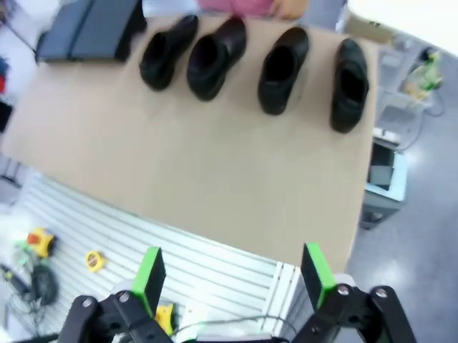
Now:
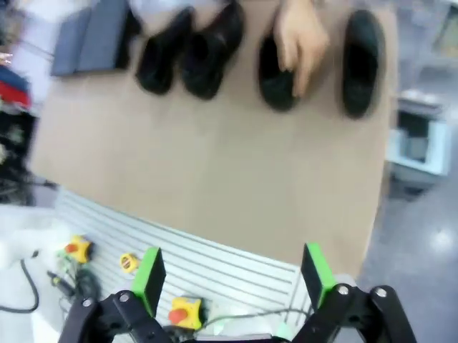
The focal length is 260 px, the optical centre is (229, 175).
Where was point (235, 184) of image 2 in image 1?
[226, 181]
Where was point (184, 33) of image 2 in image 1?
[189, 36]
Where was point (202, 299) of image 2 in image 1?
[174, 303]
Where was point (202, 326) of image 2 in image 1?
[173, 332]
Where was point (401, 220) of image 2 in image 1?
[359, 246]
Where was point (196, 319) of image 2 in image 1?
[168, 324]
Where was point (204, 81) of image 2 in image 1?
[207, 83]
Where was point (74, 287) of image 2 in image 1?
[28, 284]
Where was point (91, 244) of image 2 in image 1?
[55, 238]
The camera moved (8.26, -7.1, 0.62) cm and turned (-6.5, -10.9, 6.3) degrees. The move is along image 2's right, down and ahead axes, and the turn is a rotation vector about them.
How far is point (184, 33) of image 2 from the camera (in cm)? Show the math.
In image 1: (189, 36)
Lens distortion: too large to triangulate
Estimated depth ≈ 58.7 cm
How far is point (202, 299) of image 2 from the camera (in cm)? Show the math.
In image 1: (174, 303)
Lens distortion: too large to triangulate
Estimated depth ≈ 65.9 cm
